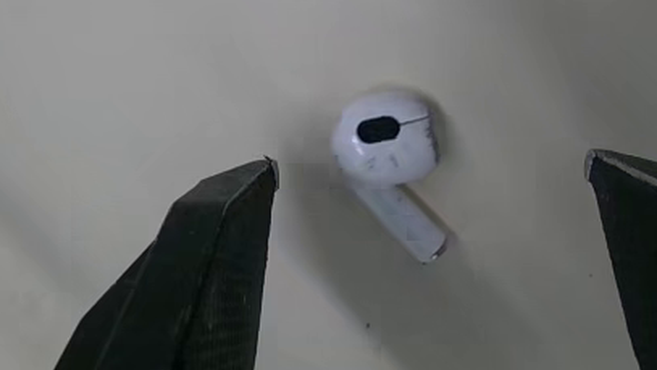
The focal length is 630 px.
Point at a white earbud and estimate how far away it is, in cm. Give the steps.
Position in the image: (383, 142)
Endpoints: (376, 94), (399, 239)
Size in the image = sqrt((399 - 376)**2 + (239 - 94)**2) = 147 px
True size ~ 2.6 cm
Distance from the camera = focal length * true size / size in the image = 630 * 2.6 / 147 = 11.1 cm
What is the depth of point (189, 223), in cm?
7.4
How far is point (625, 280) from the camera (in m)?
0.09
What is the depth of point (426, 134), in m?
0.10
